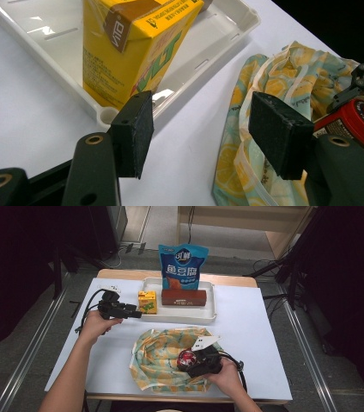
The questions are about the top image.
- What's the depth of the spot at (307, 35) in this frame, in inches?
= 18.5
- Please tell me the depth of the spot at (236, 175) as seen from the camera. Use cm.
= 17.0
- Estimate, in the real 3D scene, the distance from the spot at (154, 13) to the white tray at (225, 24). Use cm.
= 27.2
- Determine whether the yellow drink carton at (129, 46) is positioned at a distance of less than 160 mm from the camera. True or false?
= true
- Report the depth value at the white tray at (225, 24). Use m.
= 0.336
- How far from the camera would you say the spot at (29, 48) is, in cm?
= 15.1
